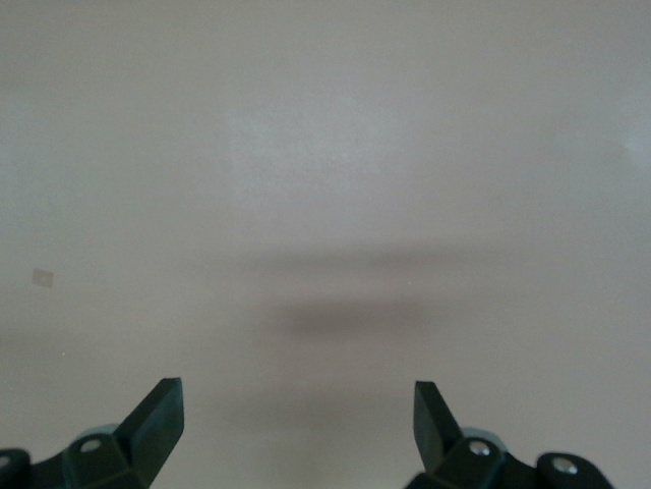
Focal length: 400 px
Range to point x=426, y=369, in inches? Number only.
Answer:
22.7
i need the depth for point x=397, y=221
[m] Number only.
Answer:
0.550
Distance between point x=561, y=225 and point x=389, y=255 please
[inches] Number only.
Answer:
9.7
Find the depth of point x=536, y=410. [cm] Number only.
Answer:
58.2
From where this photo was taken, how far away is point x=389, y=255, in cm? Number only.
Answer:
55.5
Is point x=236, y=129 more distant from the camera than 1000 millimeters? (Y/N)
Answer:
N
